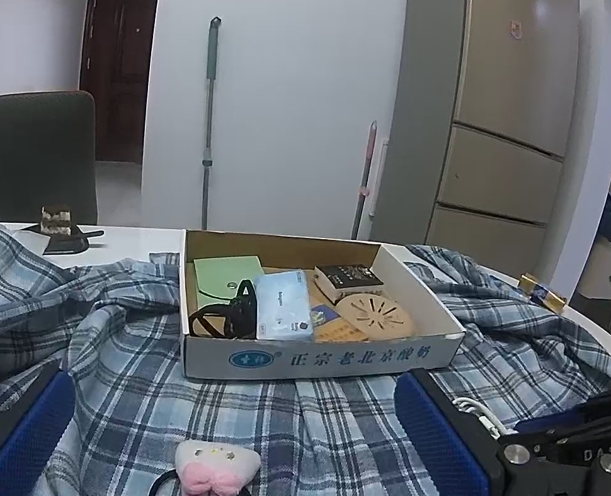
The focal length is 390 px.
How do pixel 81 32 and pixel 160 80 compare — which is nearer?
pixel 160 80

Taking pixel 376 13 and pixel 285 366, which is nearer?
pixel 285 366

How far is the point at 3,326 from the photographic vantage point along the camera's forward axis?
0.528ft

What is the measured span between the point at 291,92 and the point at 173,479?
4.575 feet

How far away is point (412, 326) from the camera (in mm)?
356

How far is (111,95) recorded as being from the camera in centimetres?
340.0

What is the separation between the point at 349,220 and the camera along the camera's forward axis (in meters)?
1.624

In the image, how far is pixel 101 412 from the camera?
0.206 meters

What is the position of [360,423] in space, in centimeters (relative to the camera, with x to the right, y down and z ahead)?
(4.3, 12.3, 25.4)

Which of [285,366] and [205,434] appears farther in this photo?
[285,366]

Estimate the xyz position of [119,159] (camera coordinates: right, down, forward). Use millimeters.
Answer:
(-1925, -958, 3675)

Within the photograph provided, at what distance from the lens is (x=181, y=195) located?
4.734ft

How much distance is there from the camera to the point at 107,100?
341.0 centimetres

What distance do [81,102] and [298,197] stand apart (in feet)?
2.958

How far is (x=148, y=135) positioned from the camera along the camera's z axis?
1.323 metres

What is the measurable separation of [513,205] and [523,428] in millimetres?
1110

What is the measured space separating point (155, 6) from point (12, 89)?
1.812 metres

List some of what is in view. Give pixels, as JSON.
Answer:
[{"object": "plush hair tie", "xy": [207, 483]}]
